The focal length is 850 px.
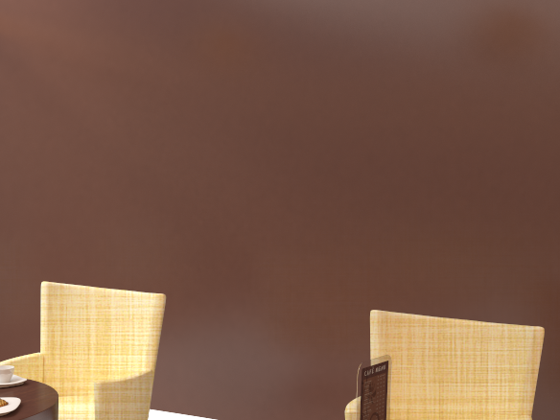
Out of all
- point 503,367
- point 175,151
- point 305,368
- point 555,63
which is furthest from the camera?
point 175,151

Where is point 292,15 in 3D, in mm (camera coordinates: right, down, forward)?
(75, -1099, 4845)

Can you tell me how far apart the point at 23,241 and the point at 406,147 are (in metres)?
2.68

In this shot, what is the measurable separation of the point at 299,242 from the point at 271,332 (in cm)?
56

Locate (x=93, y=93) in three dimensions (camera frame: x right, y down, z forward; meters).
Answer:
(-1.17, -0.73, 5.44)

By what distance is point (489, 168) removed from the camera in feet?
14.0

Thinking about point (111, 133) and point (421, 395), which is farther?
point (111, 133)

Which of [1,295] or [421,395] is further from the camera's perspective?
[1,295]

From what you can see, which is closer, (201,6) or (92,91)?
(201,6)

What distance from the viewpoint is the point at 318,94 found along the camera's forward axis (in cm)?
478

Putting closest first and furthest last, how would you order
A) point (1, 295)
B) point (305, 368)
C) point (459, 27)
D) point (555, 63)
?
point (555, 63)
point (459, 27)
point (305, 368)
point (1, 295)

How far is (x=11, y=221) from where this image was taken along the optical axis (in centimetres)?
571

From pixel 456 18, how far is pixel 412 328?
170 centimetres

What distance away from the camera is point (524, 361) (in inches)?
130

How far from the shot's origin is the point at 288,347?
4.89m

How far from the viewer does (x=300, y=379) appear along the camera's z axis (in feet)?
15.9

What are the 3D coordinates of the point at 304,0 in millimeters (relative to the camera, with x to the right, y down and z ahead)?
(139, -1177, 4809)

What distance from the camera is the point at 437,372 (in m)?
3.59

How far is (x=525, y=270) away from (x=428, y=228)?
0.57 m

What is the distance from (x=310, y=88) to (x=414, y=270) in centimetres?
118

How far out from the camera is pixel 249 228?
4996 millimetres

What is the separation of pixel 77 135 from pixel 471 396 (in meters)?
3.13

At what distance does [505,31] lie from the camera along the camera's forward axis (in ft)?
13.8
